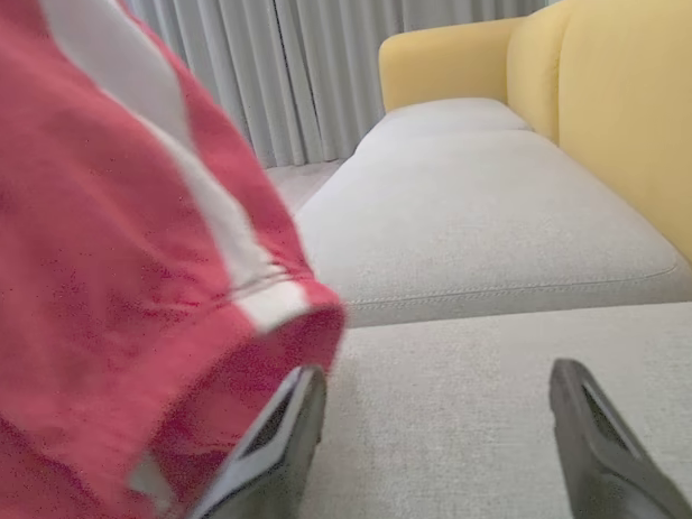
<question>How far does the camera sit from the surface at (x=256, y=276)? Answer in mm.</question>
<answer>180</answer>
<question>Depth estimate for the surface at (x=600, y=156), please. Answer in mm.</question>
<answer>1042</answer>
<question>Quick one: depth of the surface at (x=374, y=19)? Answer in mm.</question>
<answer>3534</answer>
